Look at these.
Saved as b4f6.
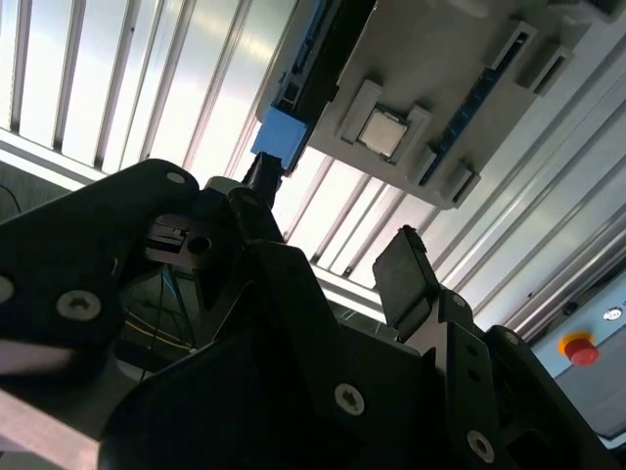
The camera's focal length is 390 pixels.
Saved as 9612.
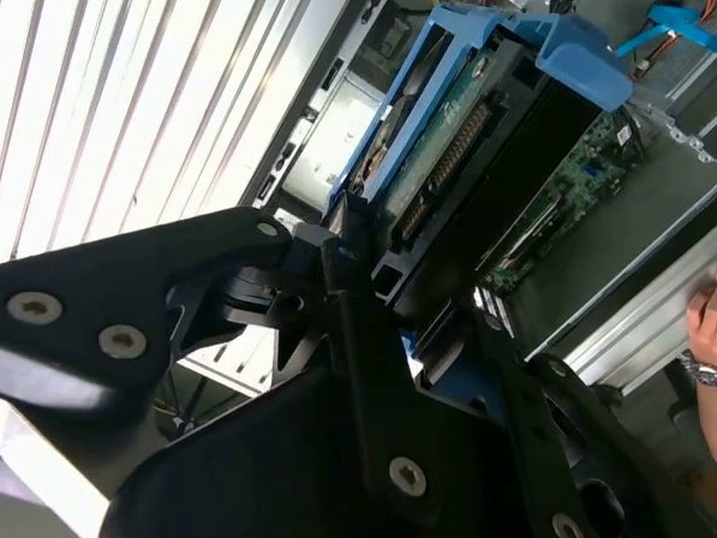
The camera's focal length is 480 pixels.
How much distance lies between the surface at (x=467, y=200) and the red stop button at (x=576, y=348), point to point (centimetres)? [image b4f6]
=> 19.9 centimeters
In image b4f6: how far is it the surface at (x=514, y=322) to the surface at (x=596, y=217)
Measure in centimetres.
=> 15.1 centimeters
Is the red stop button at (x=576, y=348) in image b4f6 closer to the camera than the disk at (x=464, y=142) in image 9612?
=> No
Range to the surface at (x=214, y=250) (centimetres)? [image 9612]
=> 9.5 centimeters
